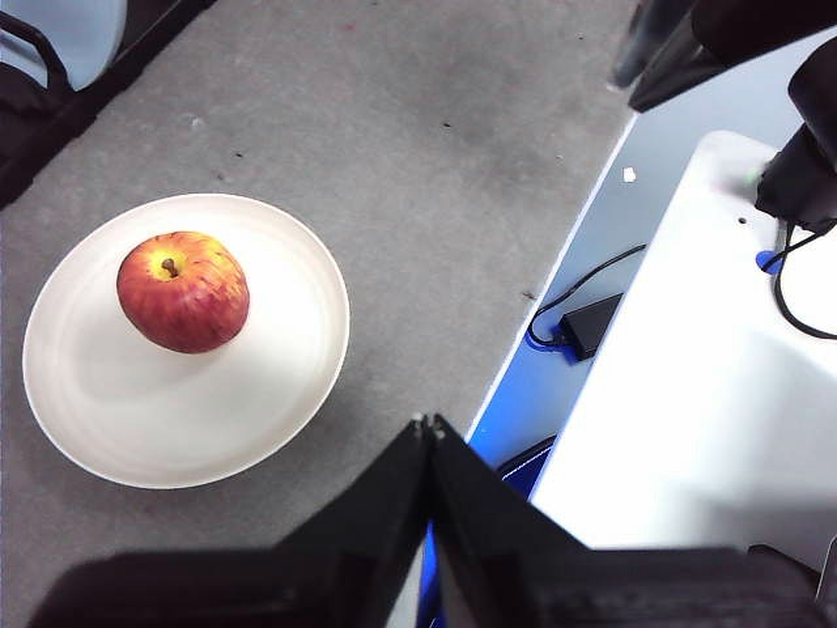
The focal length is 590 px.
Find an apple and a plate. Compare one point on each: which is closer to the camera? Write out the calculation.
Apple: at (181, 287), depth ~ 33.4 cm
Plate: at (147, 415), depth ~ 37.5 cm
Comparison: 33.4 < 37.5
Closer: apple
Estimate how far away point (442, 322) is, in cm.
41.3
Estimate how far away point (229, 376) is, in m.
0.390
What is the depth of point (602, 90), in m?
0.501
